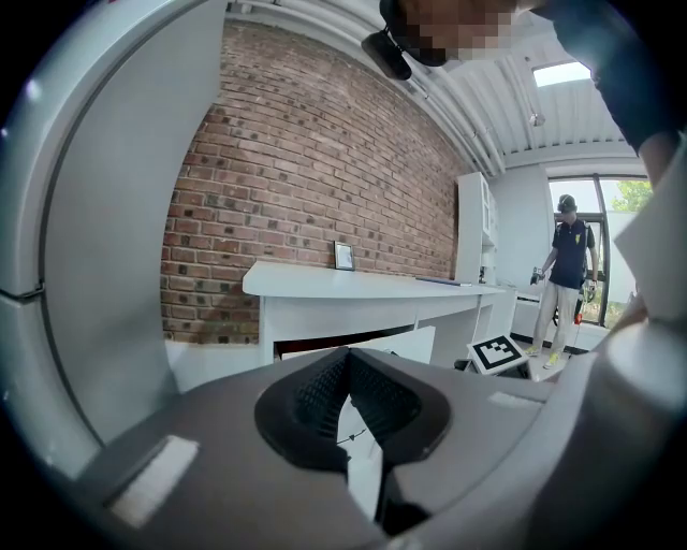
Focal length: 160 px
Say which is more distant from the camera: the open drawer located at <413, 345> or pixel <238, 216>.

Pixel <238, 216>

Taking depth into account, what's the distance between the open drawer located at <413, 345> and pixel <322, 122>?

108.2 centimeters

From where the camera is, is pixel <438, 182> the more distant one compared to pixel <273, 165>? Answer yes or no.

Yes

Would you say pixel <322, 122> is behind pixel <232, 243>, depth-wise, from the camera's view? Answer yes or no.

Yes

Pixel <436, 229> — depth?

130.6 centimeters

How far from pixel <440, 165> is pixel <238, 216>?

177.4 centimeters

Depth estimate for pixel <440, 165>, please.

131.3 centimeters

